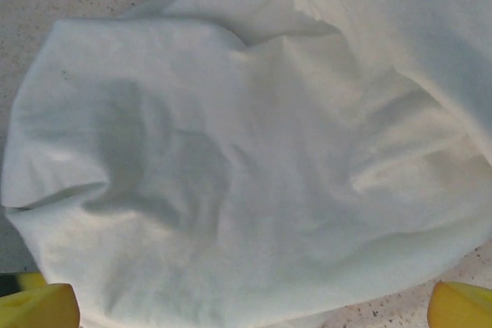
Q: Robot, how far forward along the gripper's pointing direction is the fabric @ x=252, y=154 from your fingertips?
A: It's 144 millimetres.
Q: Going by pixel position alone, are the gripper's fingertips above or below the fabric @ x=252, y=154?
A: The gripper's fingertips appear below the fabric @ x=252, y=154 in the frame.
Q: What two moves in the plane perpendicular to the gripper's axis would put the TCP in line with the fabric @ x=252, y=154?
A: It's 1 millimetre to the right and 21 millimetres down in the gripper's frame.
